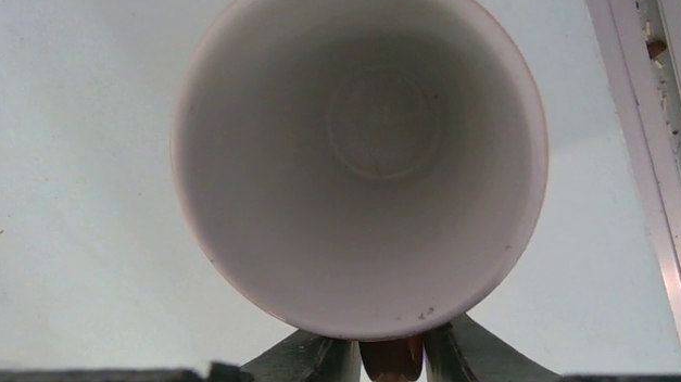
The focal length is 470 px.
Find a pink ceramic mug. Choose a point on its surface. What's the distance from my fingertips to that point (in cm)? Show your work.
Where the fingertips would meet: at (390, 291), depth ~ 14.9 cm
Pink ceramic mug: at (361, 148), depth ~ 12.3 cm
Ahead = object depth - fingertip depth = 12.3 - 14.9 = -2.6 cm
Right of the fingertips ~ -0.8 cm
Down from the fingertips ~ -4.1 cm
Distance = sqrt(ahead**2 + right**2 + down**2) = sqrt((-2.6)**2 + (-0.8)**2 + (-4.1)**2) = 4.9 cm
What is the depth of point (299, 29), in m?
0.083
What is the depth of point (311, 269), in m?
0.092
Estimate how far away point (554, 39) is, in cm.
15.8
